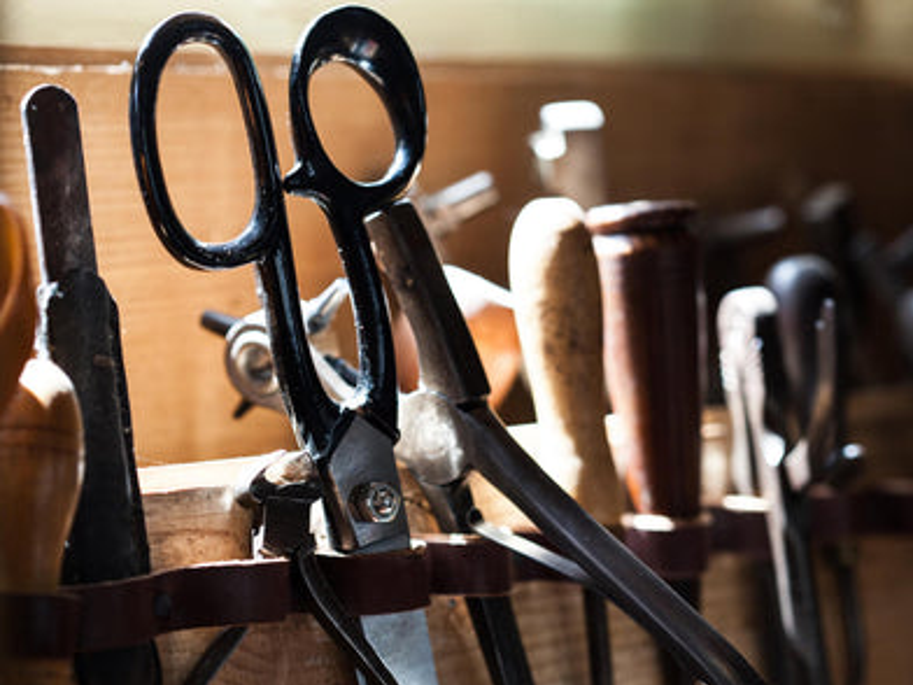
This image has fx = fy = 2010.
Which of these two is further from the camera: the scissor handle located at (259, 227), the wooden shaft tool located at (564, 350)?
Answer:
wooden shaft tool
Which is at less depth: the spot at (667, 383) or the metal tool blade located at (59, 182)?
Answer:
metal tool blade located at (59, 182)
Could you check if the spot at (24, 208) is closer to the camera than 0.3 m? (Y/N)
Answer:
N
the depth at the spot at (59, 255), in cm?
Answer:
55.7
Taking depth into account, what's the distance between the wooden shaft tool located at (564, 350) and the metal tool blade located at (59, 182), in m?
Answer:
0.175
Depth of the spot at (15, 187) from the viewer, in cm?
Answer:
56.0
